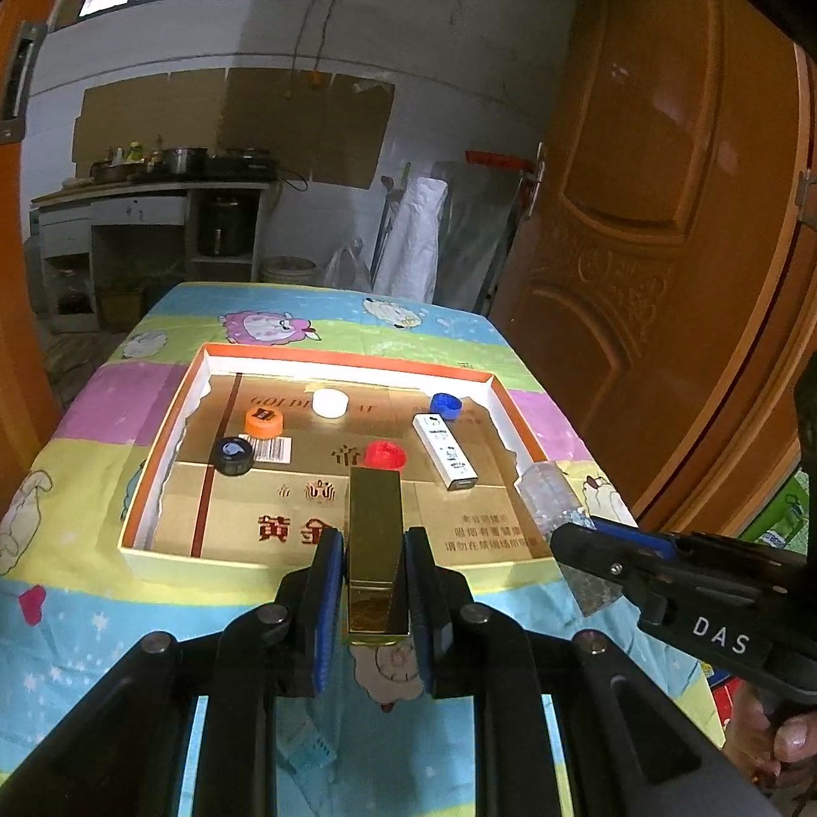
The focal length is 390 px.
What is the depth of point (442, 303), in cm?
170.4
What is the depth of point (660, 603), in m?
0.088
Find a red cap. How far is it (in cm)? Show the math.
Position in the image: (384, 455)
Endpoints: (365, 452), (407, 458)
Size in the image = sqrt((407 - 365)^2 + (458 - 452)^2) = 42 px
Actual size: about 3.2 cm
Depth = focal length * actual size / size in the image = 390 * 3.2 / 42 = 29.7 cm
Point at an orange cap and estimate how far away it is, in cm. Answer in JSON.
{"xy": [262, 423], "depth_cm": 28.3}
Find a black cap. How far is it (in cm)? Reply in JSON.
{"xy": [230, 452], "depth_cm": 25.2}
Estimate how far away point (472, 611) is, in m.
0.075
